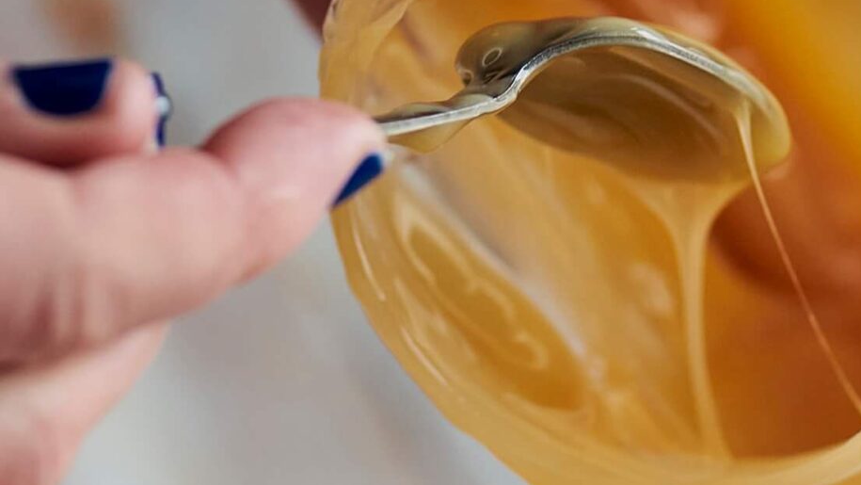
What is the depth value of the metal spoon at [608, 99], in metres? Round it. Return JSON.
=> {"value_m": 0.52}
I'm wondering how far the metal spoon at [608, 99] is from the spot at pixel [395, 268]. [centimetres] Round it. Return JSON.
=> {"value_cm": 4}
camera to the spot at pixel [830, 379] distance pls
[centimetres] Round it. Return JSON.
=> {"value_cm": 54}
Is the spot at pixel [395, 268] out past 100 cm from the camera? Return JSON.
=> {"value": false}
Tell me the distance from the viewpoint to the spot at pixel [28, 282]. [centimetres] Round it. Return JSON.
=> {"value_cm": 41}
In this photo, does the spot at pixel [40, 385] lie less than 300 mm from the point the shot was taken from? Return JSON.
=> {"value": false}
